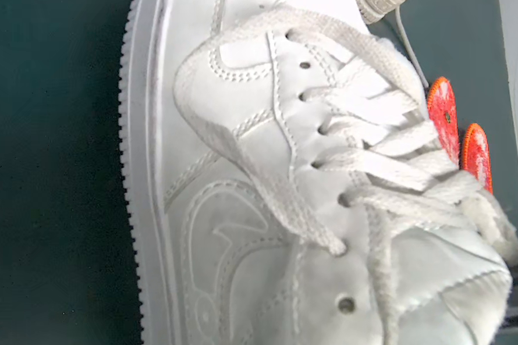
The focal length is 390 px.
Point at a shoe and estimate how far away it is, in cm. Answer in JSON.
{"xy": [321, 247], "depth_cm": 9.8}
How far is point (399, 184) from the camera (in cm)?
11.4
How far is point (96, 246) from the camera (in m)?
0.170
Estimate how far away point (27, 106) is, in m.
0.160
